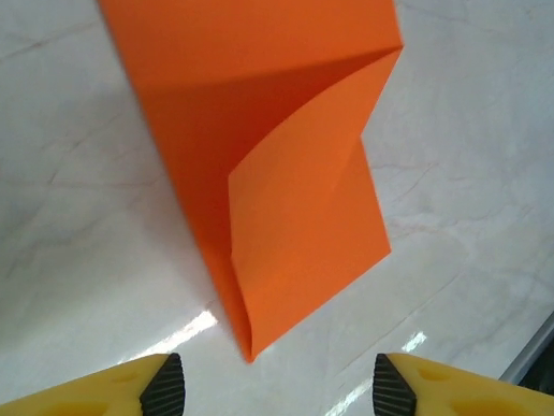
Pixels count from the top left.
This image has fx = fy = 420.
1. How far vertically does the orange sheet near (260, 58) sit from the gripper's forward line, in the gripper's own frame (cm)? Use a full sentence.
Looking through the wrist camera, the vertical separation between the gripper's forward line and the orange sheet is 5.5 cm up.
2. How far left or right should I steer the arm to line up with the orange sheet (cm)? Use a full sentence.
To be in line with the orange sheet, the fingertips should slide 0.6 cm left.
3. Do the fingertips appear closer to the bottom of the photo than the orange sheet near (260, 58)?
Yes.
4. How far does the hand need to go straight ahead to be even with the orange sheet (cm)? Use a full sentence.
Counting only the direction the gripper points, the orange sheet is ahead of the jaw tips by 10.4 cm.
